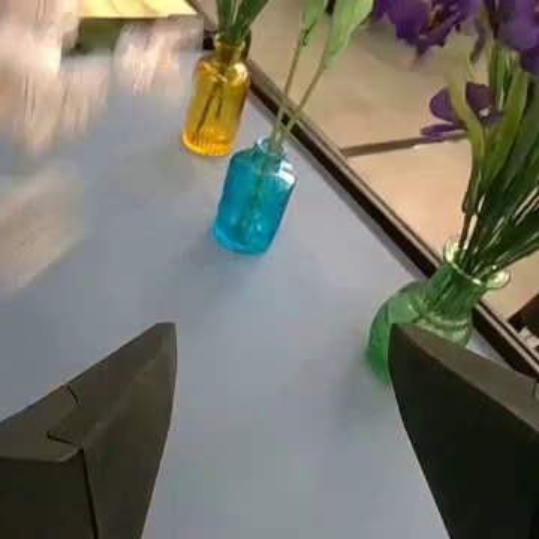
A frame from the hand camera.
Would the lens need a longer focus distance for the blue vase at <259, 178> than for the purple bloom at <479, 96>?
yes
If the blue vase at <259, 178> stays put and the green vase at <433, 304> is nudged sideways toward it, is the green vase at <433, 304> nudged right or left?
left
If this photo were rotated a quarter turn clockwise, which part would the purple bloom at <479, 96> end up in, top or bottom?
bottom
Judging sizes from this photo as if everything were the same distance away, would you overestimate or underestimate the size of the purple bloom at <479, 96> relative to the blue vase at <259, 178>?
overestimate
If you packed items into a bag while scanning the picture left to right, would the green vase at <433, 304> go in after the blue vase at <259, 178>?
yes
